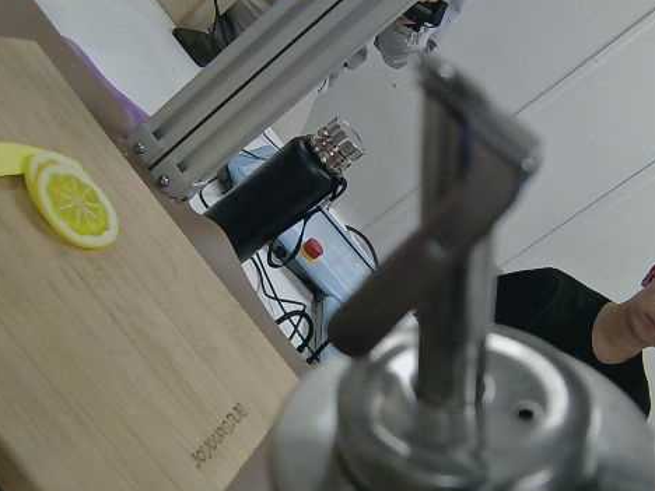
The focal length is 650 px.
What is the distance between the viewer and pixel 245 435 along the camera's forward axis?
16.07 inches

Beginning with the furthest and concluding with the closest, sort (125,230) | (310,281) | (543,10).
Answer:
1. (543,10)
2. (310,281)
3. (125,230)

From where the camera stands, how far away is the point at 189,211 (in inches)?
21.64

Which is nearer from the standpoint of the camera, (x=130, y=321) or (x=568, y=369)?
(x=568, y=369)

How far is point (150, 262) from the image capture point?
444 mm

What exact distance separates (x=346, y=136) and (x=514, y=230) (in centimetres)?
181.9

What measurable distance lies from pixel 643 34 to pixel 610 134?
34.3cm

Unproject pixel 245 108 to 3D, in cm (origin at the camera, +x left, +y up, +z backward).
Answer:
(6.4, 10.7, -51.4)

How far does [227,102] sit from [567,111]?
197.3 cm

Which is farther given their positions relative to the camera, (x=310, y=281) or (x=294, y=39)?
(x=310, y=281)

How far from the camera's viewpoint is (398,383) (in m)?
0.17

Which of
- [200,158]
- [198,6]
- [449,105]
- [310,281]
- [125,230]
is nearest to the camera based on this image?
[449,105]

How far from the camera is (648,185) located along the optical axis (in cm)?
219.9

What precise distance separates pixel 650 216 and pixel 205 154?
2.09 m

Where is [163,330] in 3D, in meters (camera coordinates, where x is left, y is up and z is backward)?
(0.102, -0.053, -0.410)

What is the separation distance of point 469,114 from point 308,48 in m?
0.38

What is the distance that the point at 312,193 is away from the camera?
26.66 inches

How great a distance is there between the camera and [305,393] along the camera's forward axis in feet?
0.62

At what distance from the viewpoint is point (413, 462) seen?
0.479ft

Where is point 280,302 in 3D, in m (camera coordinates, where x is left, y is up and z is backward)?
(0.059, -0.073, -0.831)

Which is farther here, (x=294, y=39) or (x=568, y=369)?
(x=294, y=39)

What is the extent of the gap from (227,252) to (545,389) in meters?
0.42

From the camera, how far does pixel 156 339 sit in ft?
1.31
